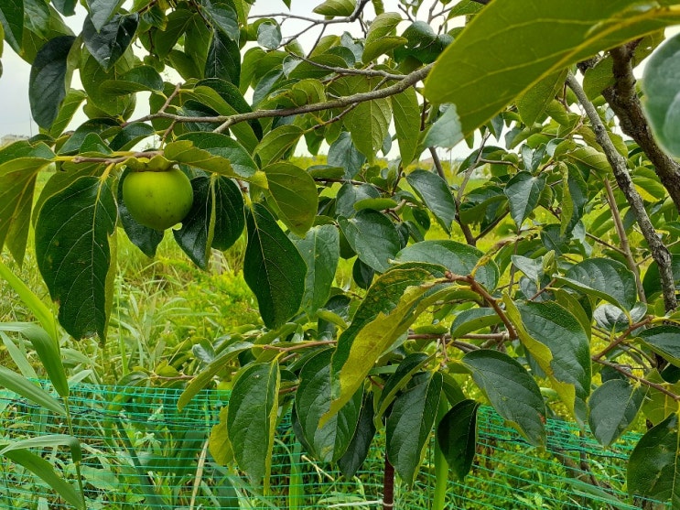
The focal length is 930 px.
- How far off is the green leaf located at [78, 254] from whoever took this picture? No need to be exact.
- Roughly 763 mm
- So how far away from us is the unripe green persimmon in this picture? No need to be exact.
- Roughly 776 mm
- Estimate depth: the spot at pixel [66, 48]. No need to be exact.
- Roughly 959 mm
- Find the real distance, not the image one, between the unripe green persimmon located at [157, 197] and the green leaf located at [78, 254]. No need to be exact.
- Roughly 79 mm
